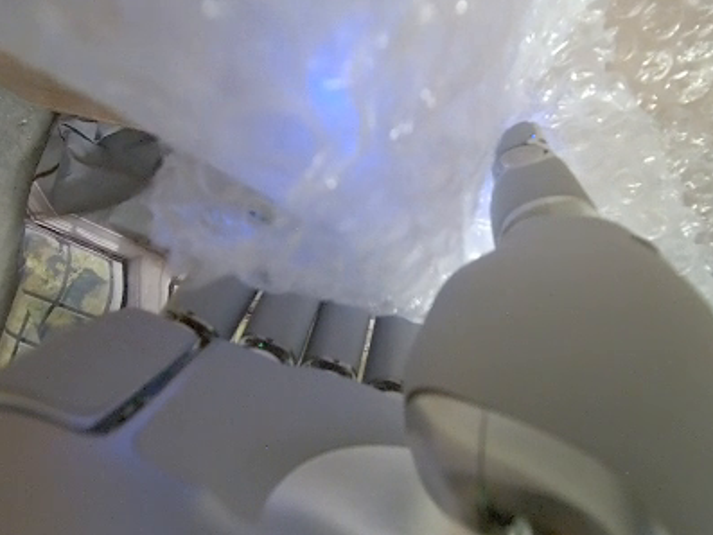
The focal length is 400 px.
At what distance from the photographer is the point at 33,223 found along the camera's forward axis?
536mm

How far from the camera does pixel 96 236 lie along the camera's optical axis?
1.715 feet

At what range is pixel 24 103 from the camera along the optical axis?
0.541 meters

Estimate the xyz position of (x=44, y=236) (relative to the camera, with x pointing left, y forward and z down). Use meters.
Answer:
(0.412, 0.534, -0.038)

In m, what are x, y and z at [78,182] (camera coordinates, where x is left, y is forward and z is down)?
(0.380, 0.554, -0.107)

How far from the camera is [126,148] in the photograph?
0.585 m

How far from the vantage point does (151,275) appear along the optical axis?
1.736 feet

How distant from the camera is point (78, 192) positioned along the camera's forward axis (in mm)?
547

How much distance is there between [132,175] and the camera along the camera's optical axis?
57.2 cm

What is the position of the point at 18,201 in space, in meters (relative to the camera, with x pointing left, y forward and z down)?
(0.463, 0.556, -0.083)

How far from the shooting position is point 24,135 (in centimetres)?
54.9

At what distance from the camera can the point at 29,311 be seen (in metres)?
0.538

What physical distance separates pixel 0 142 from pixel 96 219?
14.7cm

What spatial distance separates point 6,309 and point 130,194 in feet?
0.726
